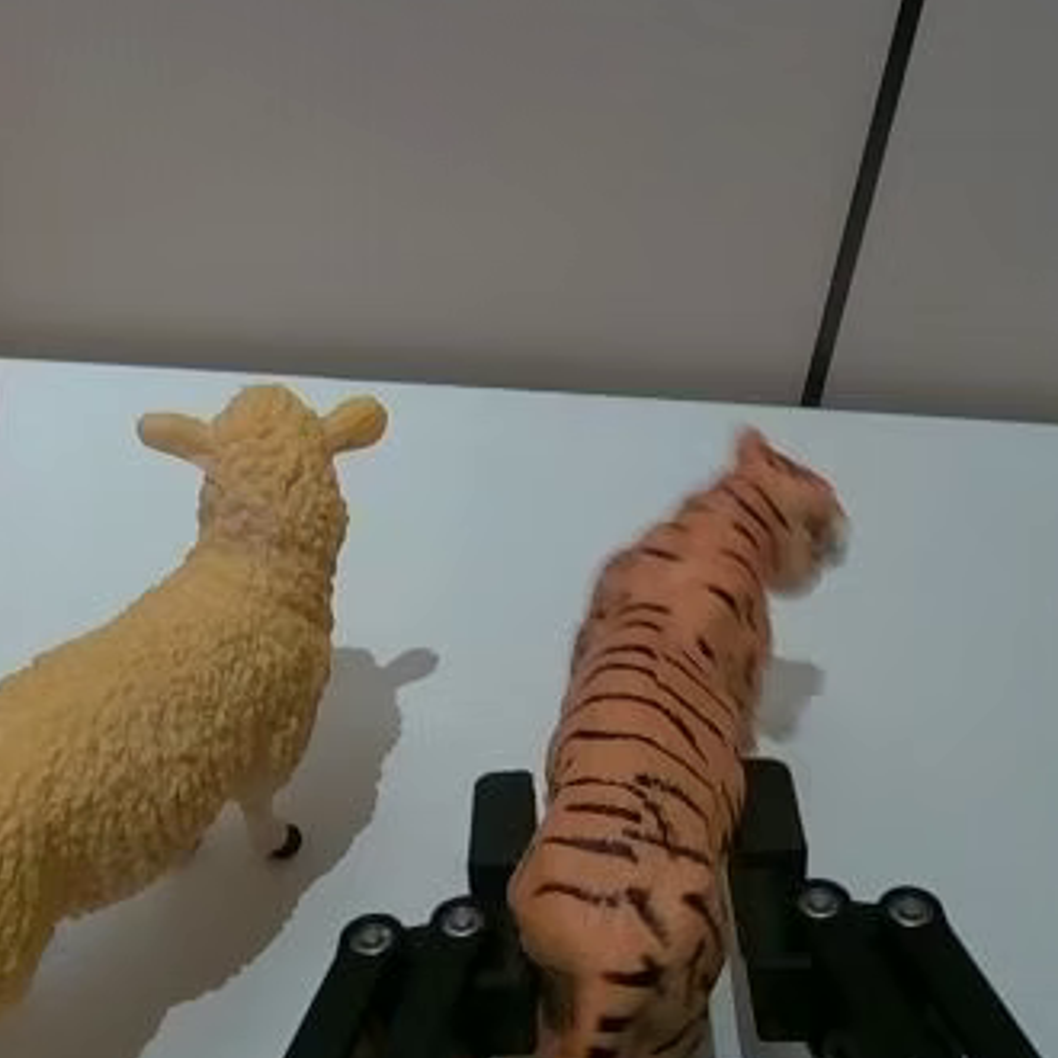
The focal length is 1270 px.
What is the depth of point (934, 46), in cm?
24.7
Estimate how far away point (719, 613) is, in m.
0.169
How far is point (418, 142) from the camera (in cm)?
25.4
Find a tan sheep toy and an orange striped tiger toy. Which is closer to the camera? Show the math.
Tan sheep toy: at (94, 771), depth: about 13.7 cm
Orange striped tiger toy: at (652, 732), depth: about 15.8 cm
Comparison: 13.7 < 15.8
Closer: tan sheep toy
